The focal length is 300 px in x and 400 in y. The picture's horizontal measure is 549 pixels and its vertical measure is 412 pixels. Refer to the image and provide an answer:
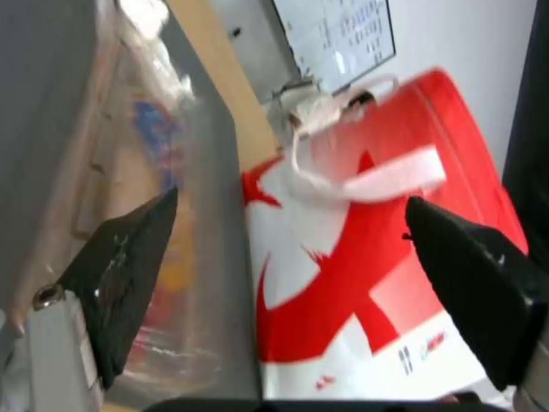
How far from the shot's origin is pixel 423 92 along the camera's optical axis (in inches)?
11.75

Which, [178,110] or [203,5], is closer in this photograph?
[178,110]

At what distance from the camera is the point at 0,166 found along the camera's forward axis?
143mm

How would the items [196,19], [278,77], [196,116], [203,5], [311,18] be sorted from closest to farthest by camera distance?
1. [196,116]
2. [196,19]
3. [203,5]
4. [311,18]
5. [278,77]

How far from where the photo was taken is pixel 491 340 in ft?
0.278

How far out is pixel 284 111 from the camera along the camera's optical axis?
235.7 cm

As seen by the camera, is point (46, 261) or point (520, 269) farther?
point (46, 261)

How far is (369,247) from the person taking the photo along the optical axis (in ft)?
0.949

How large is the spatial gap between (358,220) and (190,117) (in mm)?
218

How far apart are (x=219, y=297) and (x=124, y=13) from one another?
21.5 centimetres

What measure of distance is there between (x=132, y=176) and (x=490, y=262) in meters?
0.229

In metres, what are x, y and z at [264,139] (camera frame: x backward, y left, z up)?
(-0.775, 0.026, 0.130)

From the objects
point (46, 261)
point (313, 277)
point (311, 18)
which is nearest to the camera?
point (46, 261)

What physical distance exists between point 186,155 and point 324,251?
0.168 metres

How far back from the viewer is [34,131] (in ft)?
0.543

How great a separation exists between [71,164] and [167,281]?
0.303ft

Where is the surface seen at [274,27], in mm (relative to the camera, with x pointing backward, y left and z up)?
(-3249, 3, 1453)

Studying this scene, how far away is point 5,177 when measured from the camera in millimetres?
144

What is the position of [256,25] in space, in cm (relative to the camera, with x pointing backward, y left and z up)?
(-320.1, 20.0, 145.4)

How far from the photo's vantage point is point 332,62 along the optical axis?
3.441 meters

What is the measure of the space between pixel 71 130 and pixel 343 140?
0.860 feet

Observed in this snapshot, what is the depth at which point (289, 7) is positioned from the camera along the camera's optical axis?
2.955m

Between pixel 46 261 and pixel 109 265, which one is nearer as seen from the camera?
pixel 109 265
